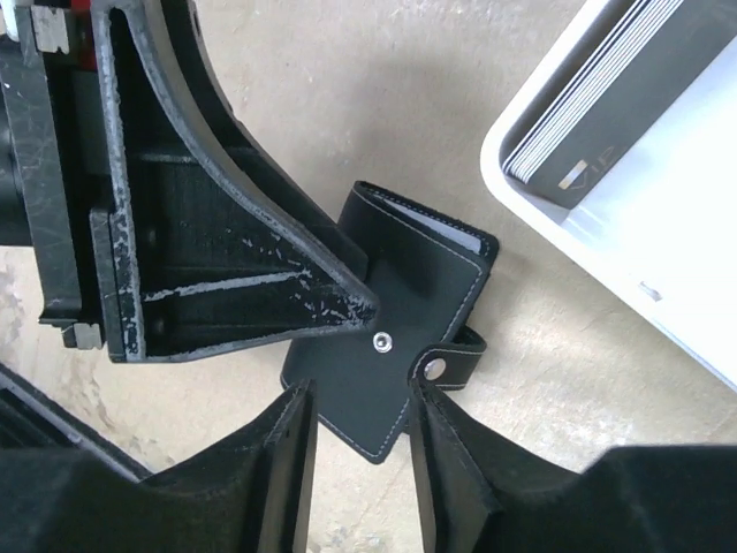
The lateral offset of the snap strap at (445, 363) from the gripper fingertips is 3.2 centimeters right.
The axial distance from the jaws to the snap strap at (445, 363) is 3.8 centimeters.
